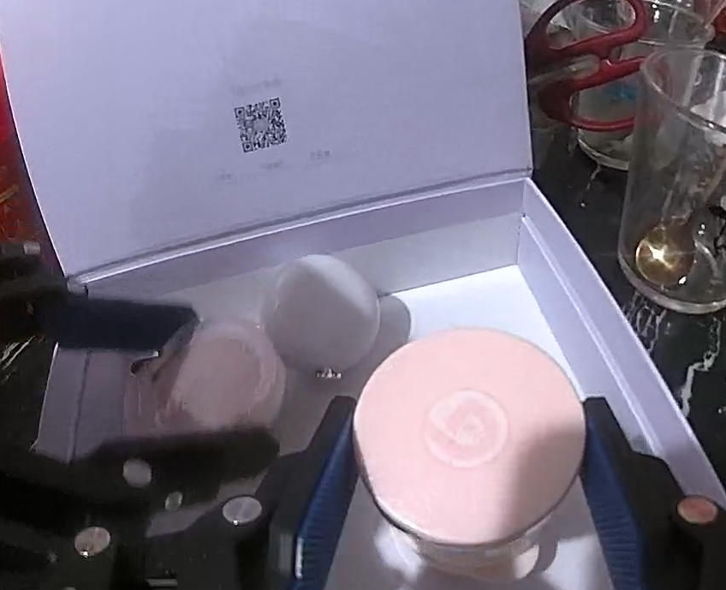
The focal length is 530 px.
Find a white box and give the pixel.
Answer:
(609,312)

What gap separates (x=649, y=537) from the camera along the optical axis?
6.6cm

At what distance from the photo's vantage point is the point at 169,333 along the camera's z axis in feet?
0.579

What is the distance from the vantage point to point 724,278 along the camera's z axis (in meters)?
0.199

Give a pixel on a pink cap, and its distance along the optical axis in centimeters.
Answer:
[467,422], 10.4 centimeters

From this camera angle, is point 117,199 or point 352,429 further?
point 117,199

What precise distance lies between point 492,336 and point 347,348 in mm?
104

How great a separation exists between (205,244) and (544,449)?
174 mm

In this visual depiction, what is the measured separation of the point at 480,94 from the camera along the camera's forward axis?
0.665 ft

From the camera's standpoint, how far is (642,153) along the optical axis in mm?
200

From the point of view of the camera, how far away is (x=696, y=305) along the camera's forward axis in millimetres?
217

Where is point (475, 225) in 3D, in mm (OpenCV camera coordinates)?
(52, -32, 238)

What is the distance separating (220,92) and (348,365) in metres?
0.122

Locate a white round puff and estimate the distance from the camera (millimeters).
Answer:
(321,312), 211 millimeters

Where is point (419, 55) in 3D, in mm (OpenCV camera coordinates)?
(20, -95, 193)

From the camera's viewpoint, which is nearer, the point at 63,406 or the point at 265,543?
the point at 265,543

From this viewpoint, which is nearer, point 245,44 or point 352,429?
point 352,429

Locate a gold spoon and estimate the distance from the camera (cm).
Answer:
(712, 183), 16.7 cm

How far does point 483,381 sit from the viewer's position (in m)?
0.109

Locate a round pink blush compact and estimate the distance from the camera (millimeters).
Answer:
(215,376), 163 millimeters

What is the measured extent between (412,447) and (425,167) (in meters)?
0.142

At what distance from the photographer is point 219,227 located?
0.726 feet
